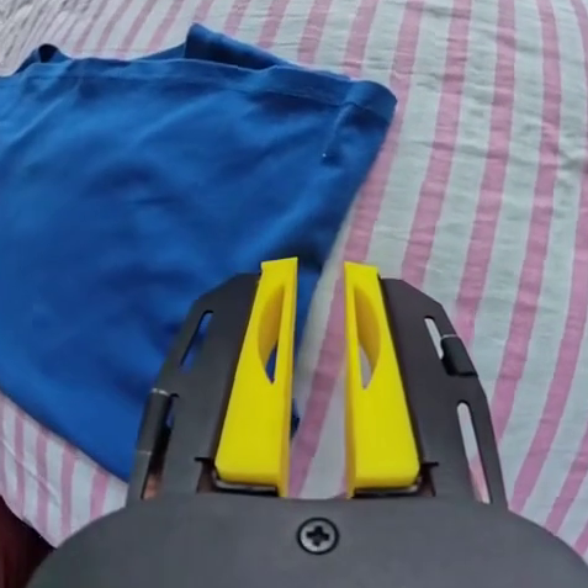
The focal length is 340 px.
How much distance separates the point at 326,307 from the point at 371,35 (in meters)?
0.188

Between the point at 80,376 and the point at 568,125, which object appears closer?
the point at 568,125

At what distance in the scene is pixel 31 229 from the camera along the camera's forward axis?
0.794 ft

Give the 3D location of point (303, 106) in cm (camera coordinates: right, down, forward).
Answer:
(0.5, -11.3, 19.0)

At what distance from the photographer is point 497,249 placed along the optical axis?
172 mm

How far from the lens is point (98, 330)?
0.731 ft

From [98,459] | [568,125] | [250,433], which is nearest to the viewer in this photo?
[250,433]

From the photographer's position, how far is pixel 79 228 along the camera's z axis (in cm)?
22.7

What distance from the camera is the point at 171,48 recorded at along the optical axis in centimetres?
22.2

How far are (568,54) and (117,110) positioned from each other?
340 millimetres

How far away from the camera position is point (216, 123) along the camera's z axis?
0.671 feet

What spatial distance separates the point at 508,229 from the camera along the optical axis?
0.558 feet

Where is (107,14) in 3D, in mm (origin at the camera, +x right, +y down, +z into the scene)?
(-194, -272, 245)

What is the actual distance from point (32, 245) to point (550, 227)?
0.378 metres

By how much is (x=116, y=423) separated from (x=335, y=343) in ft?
0.539

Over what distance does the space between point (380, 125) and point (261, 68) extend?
0.303ft

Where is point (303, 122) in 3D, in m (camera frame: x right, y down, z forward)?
(0.005, -0.103, 0.191)

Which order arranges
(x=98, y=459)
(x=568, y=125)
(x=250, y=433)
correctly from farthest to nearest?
1. (x=98, y=459)
2. (x=568, y=125)
3. (x=250, y=433)

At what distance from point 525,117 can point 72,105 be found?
1.150ft

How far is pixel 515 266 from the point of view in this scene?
0.169m

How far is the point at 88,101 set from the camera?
0.758 ft

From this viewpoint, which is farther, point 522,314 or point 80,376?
point 80,376

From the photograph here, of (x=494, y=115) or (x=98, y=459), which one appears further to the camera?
(x=98, y=459)
